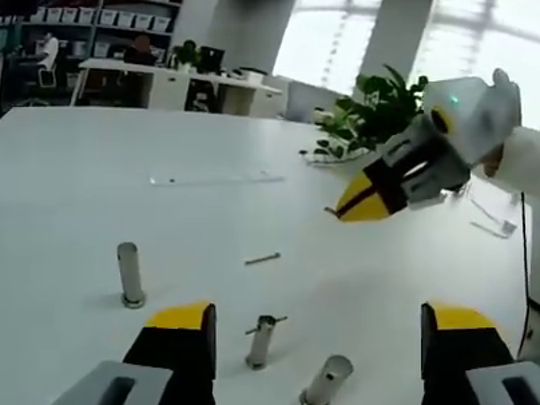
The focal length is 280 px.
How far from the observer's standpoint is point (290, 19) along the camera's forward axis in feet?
12.654

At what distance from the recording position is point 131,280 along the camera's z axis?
23.3cm

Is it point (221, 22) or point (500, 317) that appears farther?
point (221, 22)

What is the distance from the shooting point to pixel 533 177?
188 mm

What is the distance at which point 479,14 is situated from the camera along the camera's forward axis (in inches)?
65.05

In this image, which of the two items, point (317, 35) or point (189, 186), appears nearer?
point (189, 186)

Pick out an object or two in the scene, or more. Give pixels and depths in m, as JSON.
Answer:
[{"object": "thin fitted cotter", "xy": [265, 322], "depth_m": 0.195}]

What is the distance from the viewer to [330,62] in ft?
10.798

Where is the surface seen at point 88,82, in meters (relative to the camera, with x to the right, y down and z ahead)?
(-3.164, -1.910, 3.779)

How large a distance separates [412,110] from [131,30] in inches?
196.77

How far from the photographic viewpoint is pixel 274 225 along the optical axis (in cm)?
45.3

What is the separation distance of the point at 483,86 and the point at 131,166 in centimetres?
55.9

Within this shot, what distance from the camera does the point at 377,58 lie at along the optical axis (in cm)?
260.1

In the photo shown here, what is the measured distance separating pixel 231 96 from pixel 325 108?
6.856 ft

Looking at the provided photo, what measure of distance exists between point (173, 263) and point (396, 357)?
10.59 inches

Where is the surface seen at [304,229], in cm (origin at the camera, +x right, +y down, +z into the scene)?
(5.5, 4.4, 46.0)

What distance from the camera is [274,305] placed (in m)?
0.297

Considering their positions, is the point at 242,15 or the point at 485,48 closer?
the point at 485,48
